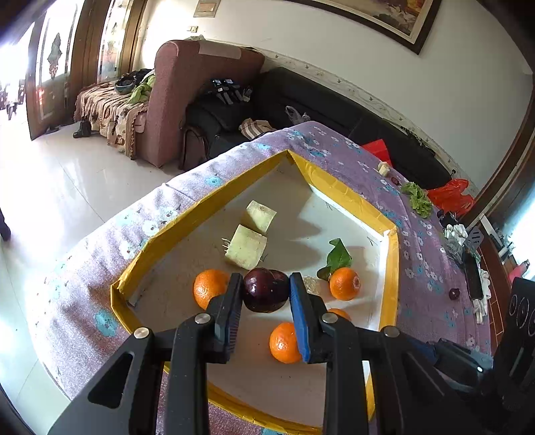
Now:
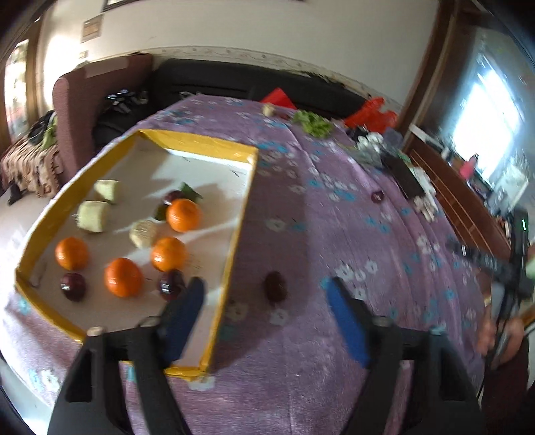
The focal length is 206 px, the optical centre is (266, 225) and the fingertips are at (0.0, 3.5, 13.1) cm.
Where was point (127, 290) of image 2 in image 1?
[299, 361]
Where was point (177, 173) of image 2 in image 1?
[323, 221]
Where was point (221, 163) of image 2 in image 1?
[358, 224]
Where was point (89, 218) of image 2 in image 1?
[245, 252]
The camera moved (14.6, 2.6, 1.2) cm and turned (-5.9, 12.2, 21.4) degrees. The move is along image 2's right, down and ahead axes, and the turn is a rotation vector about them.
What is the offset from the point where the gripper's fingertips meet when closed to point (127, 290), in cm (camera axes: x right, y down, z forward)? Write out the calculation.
In image 1: (299, 361)
Lens distortion: too large to triangulate
Depth by eye ≈ 13.9 cm
Right of the camera ≈ -11.7 cm
Down from the camera ≈ 5.6 cm
Offset = (right, down, depth) - fingertips = (-11.7, 5.6, 13.9) - (0.0, 3.5, 13.1) = (-11.7, 2.1, 0.8) cm
Would closing now pinch that exact spot? no
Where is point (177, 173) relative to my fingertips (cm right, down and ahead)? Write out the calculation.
In image 1: (323, 221)
Lens distortion: too large to triangulate
Depth by eye ≈ 29.0 cm
Right of the camera ≈ -13.8 cm
Down from the camera ≈ -7.9 cm
Offset = (right, down, depth) - fingertips = (-13.8, -7.9, 29.0) - (0.0, 3.5, 13.1) = (-13.8, -11.4, 15.9) cm
Would closing now pinch that exact spot? no
